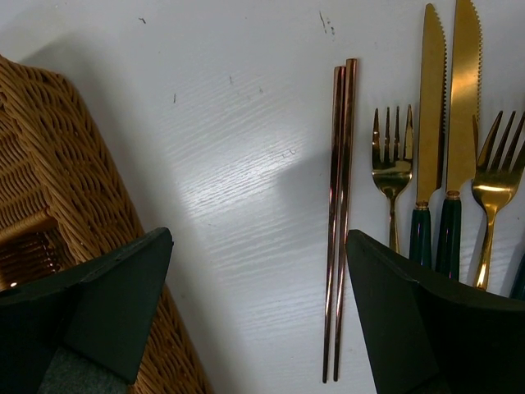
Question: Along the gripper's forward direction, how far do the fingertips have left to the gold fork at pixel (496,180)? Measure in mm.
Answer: Around 45 mm.

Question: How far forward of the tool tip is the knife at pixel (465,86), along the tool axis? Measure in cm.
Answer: Around 8.3 cm.

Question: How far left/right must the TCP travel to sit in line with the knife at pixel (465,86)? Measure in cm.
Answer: 11.6 cm right.

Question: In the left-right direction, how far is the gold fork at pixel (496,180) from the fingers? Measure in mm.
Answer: 137 mm right.

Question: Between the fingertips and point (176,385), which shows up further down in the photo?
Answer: Point (176,385).

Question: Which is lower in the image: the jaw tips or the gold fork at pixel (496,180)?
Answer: The jaw tips.

